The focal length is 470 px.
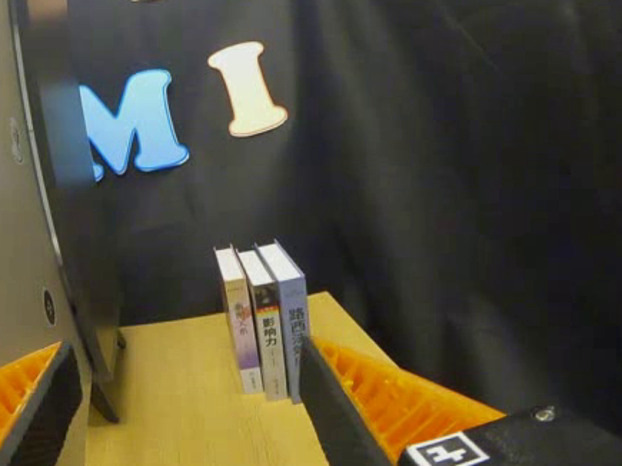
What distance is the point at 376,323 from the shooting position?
3.892 feet

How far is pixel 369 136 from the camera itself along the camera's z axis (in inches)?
42.86

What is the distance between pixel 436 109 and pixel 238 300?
1.935ft

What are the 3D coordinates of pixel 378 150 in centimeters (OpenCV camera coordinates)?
(16.8, -21.7, 109.1)

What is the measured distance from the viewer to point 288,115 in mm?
1137

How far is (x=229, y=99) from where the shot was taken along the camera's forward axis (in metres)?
1.08

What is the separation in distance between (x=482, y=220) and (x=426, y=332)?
341mm

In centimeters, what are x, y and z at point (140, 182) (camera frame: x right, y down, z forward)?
(-40.0, -13.0, 101.8)

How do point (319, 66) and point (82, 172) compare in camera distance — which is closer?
point (82, 172)

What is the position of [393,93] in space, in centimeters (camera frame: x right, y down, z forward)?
(20.3, -34.7, 99.6)

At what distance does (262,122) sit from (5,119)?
33.13 inches

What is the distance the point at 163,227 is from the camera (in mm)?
1048

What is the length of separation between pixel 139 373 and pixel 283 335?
28.2 centimetres

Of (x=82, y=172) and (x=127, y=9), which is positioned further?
(x=127, y=9)

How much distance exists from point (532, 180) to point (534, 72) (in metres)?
0.19

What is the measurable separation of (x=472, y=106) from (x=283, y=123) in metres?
0.52

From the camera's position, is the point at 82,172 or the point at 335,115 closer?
the point at 82,172

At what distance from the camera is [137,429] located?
544 millimetres

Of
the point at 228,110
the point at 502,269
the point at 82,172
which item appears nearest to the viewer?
the point at 82,172

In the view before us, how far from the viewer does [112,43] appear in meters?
0.96

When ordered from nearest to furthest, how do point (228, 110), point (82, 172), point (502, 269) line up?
point (82, 172)
point (502, 269)
point (228, 110)

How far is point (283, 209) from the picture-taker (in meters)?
1.15

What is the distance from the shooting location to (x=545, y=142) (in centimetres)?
64.4
